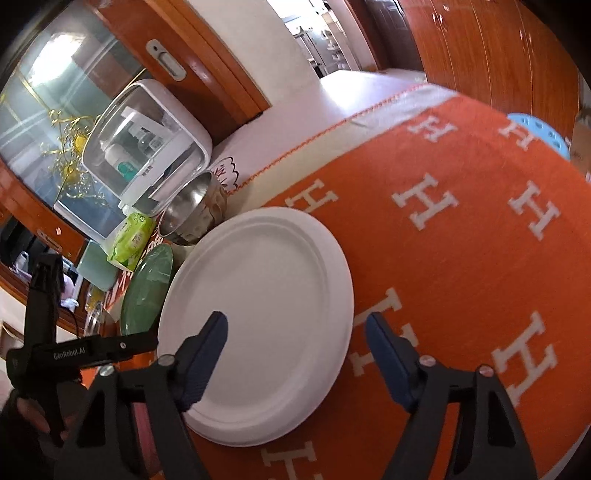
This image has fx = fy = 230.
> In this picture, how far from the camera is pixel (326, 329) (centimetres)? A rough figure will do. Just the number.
14
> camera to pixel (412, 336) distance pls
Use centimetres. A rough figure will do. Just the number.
12
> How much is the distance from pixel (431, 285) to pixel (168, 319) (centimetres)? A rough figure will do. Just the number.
27
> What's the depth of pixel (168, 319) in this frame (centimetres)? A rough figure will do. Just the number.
23
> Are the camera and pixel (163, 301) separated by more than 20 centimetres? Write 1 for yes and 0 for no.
1
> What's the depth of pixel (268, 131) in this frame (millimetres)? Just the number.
404
